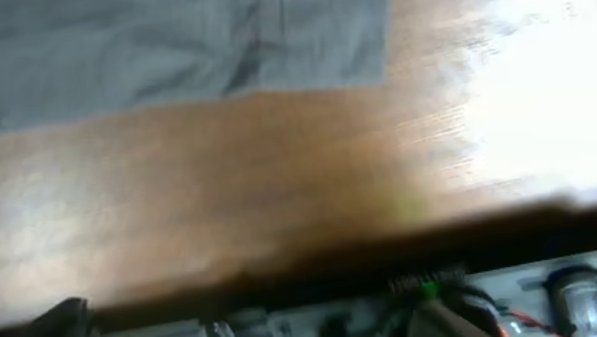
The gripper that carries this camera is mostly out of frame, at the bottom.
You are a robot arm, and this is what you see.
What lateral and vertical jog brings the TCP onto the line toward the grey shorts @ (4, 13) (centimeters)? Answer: 11.5 centimeters left; 4.2 centimeters up.
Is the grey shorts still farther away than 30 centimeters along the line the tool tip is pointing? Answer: No.
